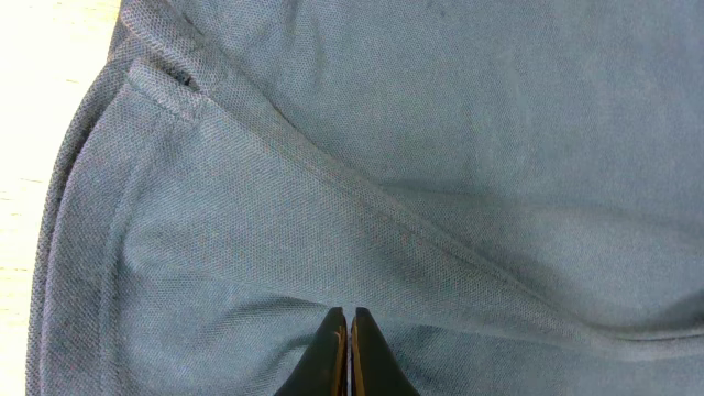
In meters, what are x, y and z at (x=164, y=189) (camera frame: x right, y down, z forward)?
(-0.075, -0.004, 0.141)

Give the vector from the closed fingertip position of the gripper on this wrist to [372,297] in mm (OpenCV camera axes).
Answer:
(10, 9, 58)

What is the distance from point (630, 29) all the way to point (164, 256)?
270mm

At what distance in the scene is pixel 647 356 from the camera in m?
0.20

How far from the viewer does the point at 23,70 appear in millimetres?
136

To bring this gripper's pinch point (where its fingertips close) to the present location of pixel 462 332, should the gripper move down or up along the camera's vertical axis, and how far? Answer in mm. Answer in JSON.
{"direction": "down", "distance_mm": 31}

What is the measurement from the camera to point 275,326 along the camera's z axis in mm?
150

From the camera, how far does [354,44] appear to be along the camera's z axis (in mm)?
165

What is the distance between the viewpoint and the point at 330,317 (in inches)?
3.37

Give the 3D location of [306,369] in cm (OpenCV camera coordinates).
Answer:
(-0.8, 3.0, 6.3)

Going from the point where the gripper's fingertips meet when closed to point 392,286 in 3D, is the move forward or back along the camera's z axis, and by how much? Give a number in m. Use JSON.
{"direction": "forward", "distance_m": 0.060}

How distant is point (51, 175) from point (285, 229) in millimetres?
88

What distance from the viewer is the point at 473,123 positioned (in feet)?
0.60

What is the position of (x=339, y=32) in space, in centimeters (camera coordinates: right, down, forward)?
(-0.6, -7.6, 16.3)

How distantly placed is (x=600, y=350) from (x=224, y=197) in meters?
0.20

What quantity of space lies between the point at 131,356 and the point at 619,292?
0.794ft

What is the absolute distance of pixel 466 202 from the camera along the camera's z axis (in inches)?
7.00

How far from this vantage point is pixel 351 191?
156mm

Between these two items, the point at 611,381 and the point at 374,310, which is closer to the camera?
the point at 374,310

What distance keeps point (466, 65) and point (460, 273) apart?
0.338 feet

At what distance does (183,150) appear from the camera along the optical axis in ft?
0.47

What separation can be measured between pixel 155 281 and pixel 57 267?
0.03m

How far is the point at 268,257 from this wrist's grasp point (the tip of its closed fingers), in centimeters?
6.2

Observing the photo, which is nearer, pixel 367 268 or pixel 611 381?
pixel 367 268
